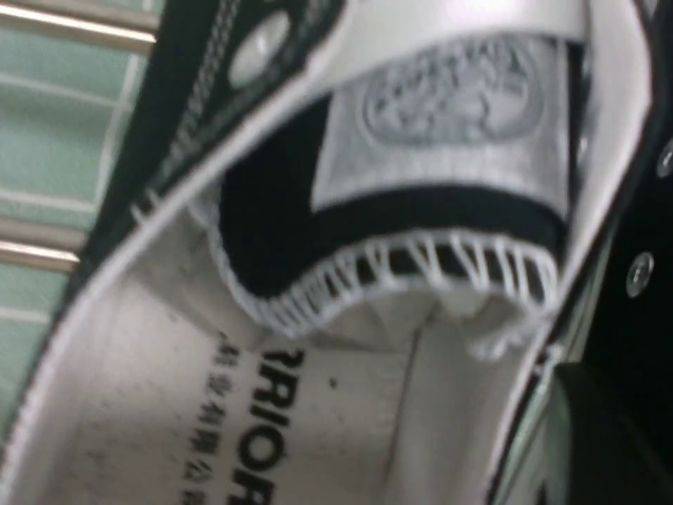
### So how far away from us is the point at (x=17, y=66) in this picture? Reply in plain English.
About 0.231 m from the camera.

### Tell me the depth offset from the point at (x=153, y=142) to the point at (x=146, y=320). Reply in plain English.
The point at (x=146, y=320) sits 0.038 m further back.

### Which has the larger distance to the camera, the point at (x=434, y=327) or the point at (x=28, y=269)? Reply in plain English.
Farther: the point at (x=28, y=269)

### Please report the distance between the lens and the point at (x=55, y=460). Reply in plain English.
Depth: 0.111 m.

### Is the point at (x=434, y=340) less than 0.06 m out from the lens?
No

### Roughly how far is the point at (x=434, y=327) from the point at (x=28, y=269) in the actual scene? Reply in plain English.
My estimate is 0.153 m.

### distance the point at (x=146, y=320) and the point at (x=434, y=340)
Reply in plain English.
They're about 0.056 m apart.

